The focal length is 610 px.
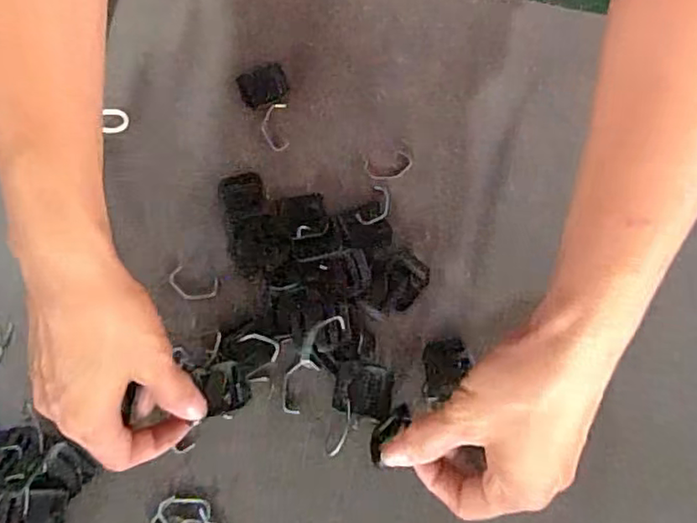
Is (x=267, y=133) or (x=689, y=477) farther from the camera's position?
(x=267, y=133)

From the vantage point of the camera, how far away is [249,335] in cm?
37.5

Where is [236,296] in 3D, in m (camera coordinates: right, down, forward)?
(-0.070, 0.021, 0.383)

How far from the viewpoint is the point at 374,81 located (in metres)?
0.440

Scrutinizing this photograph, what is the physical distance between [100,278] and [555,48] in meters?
0.347

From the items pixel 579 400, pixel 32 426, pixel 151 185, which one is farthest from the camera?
pixel 151 185

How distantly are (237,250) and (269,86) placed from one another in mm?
129

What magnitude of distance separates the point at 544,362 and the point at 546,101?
0.233m

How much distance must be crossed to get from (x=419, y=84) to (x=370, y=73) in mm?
38

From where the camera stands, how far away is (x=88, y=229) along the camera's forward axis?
0.265 m

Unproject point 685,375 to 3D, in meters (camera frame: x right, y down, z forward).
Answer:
(0.206, 0.068, 0.384)

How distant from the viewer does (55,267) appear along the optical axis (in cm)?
25.8

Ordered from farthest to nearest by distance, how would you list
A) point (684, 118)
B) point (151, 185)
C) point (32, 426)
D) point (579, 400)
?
point (151, 185) → point (32, 426) → point (579, 400) → point (684, 118)

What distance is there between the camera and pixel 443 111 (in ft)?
1.412

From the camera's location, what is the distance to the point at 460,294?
0.392 meters

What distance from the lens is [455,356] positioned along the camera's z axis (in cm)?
37.7

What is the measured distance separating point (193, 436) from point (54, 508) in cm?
8.1

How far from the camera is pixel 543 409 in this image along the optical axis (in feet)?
0.867

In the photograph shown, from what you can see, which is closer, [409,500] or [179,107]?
[409,500]

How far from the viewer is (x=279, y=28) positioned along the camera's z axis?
1.488 ft

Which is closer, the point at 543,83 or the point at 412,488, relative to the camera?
the point at 412,488

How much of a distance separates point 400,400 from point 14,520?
22.0 cm

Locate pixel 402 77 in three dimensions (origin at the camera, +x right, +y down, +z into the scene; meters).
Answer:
(0.040, -0.137, 0.441)
